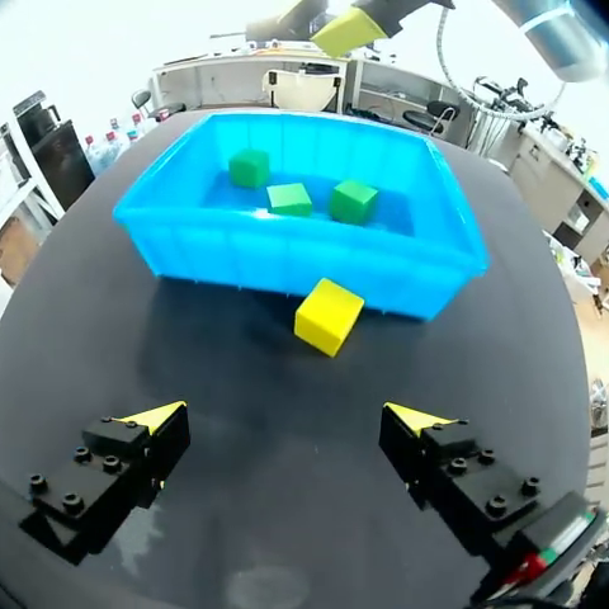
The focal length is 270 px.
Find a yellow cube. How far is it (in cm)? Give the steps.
Location: (327, 316)
Edge pixels: (304, 302), (350, 330)
Apparent size = sqrt((350 - 304)^2 + (330 - 302)^2) = 54 px
Physical size ≈ 3.1 cm
Depth = focal length * physical size / apparent size = 270 * 3.1 / 54 = 15.5 cm
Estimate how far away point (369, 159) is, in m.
0.226
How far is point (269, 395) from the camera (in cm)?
15.6
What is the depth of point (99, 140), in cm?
107.4
